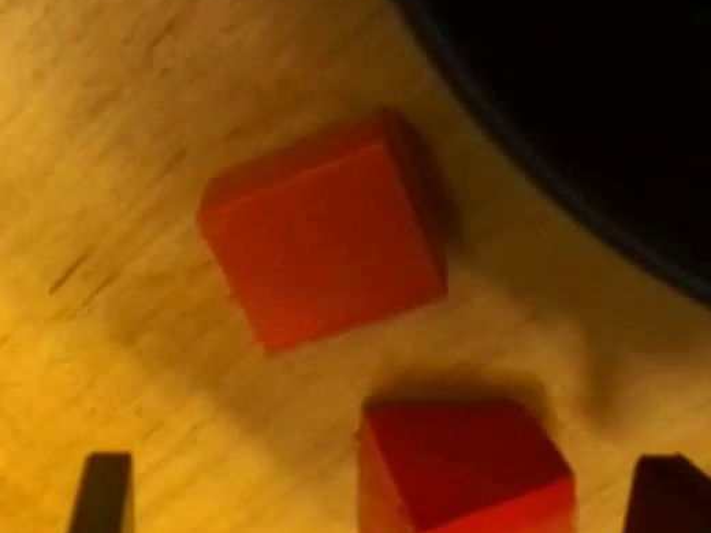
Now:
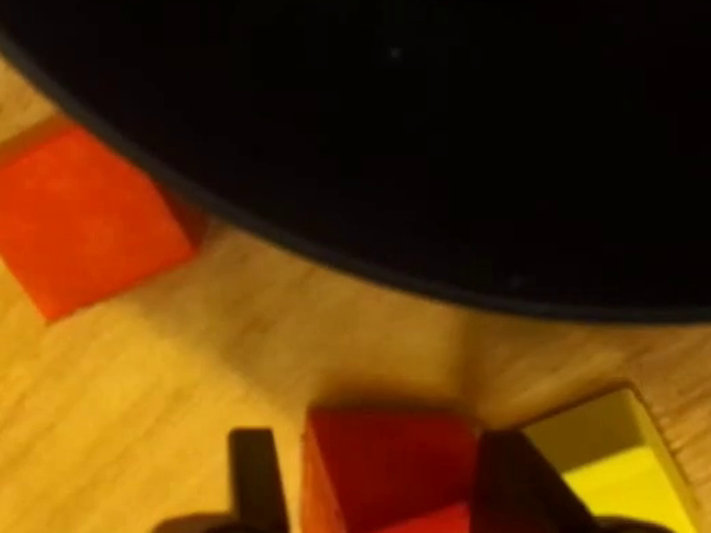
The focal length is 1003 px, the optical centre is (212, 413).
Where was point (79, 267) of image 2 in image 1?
[317, 298]
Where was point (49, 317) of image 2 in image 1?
[269, 349]
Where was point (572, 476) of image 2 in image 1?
out of view
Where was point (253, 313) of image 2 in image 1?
[462, 355]
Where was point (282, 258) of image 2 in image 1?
[505, 301]
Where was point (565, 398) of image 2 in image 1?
out of view
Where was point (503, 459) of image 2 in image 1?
moved
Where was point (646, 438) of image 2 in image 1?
out of view
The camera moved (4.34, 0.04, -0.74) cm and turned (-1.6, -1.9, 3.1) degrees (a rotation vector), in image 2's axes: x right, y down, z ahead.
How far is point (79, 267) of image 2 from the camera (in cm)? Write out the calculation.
Match in image 1: (317, 298)
Lens distortion: small
With the camera's turn undone = (317, 298) rotated by (1.6, 1.9, -3.1) degrees = (344, 263)
Parallax in x = 344 - 79 = 265 px
Pixels from centre = 344 - 212 = 132 px
Depth = (focal length × move right - pixels from centre × move ahead) / parallax = (1003 × 4.34 - 132 × (-0.74)) / 265 = (4353.02 - (-97.68)) / 265 = 4450.7 / 265 = 16.8 cm
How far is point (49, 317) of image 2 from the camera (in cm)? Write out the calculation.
Match in image 1: (269, 349)
Lens distortion: small
With the camera's turn undone = (269, 349) rotated by (1.6, 1.9, -3.1) degrees = (298, 317)
Parallax in x = 298 - 49 = 249 px
Pixels from centre = 298 - 212 = 86 px
Depth = (focal length × move right - pixels from centre × move ahead) / parallax = (1003 × 4.34 - 86 × (-0.74)) / 249 = (4353.02 - (-63.64)) / 249 = 4416.66 / 249 = 17.7 cm
